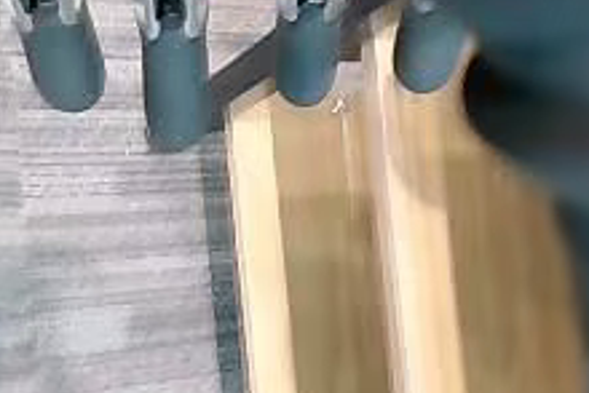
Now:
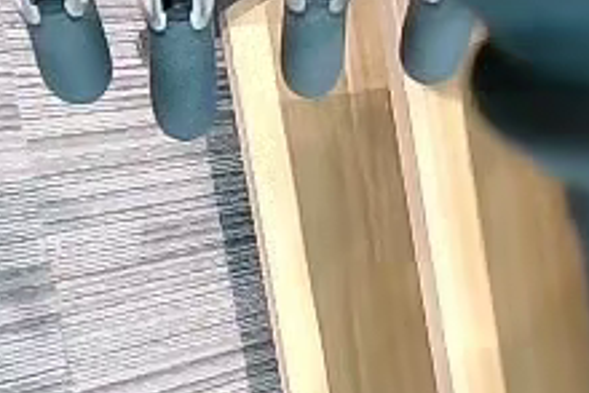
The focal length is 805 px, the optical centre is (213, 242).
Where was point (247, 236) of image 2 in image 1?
[237, 332]
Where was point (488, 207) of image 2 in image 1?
[469, 323]
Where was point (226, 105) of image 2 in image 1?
[228, 202]
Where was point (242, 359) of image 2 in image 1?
out of view
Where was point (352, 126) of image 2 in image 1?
[349, 233]
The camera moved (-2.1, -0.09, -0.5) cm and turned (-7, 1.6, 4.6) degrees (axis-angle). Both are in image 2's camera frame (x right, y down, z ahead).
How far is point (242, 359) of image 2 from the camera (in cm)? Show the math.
In image 1: out of view, so can't triangulate
Depth ≈ 63.3 cm
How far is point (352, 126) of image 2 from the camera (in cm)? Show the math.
In image 1: (349, 233)
Lens distortion: small
With the camera's turn undone = (349, 233) rotated by (7, -1.6, -4.6) degrees = (322, 124)
Parallax in x = 322 − 352 = -30 px
Pixels from centre = 322 − 213 = 109 px
Depth = (focal length × move right − pixels from centre × move ahead) ÷ parallax = (805 × (-2.1) − 109 × (-0.5)) ÷ (-30) = (-1690.5 − (-54.5)) ÷ (-30) = -1636 ÷ (-30) = 54.5 cm
